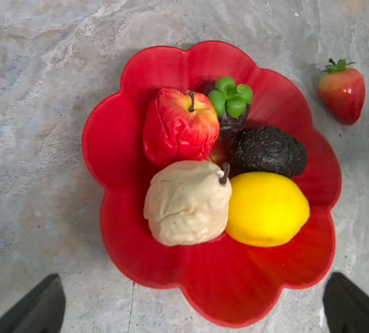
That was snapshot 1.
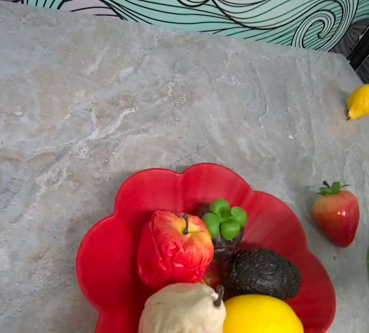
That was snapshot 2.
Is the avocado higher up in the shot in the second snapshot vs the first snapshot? no
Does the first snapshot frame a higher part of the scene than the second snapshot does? no
